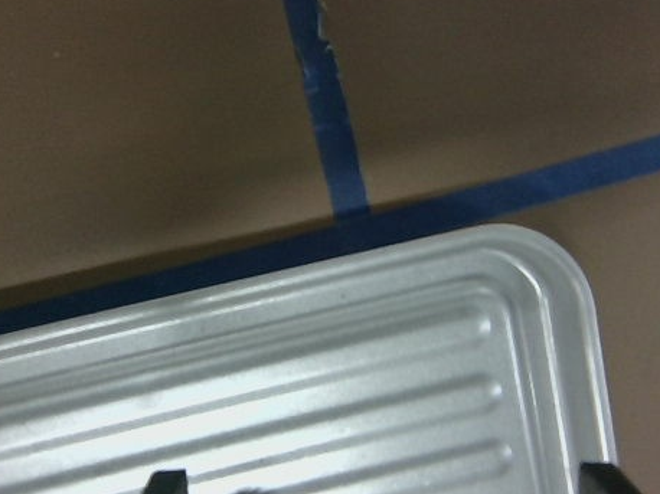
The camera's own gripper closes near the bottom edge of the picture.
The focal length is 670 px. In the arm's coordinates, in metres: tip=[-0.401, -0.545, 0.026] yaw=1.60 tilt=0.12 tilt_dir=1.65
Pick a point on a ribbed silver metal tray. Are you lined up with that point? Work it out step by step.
Ribbed silver metal tray: at (408, 391)
Where the gripper would land: (360, 439)
Gap right in the picture: about 0.013 m
Gap up in the picture: about 0.014 m
Picture right, in the arm's axes = (cos(yaw), sin(yaw)) = (cos(1.60), sin(1.60)) = (-0.029, 1.000)
Picture up, in the arm's axes = (-sin(yaw), cos(yaw)) = (-1.000, -0.029)
Move = gap right * picture right + gap up * picture up = 0.013 * (-0.029, 1.000) + 0.014 * (-1.000, -0.029) = (-0.014, 0.013) m
New position = tip + move = (-0.401, -0.545) + (-0.014, 0.013) = (-0.415, -0.532) m
Length of the move = sqrt((-0.014)^2 + 0.013^2) = 0.019 m
Lined up (within 0.02 m)? 0.019 < 0.02, so yes
